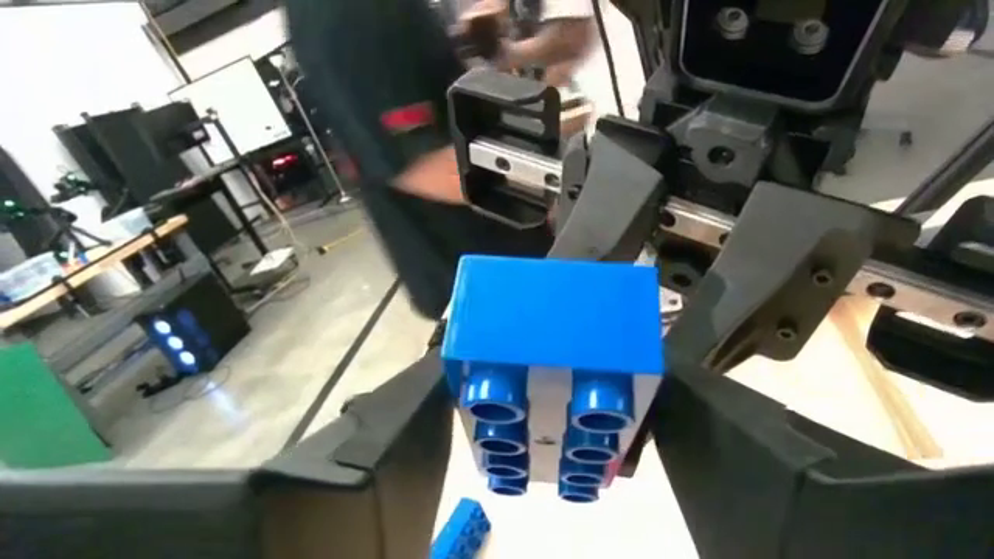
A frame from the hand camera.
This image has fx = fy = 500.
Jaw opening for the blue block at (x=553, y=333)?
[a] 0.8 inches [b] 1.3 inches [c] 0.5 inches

[b] 1.3 inches

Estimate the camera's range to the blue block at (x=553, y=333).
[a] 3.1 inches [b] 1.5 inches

[a] 3.1 inches

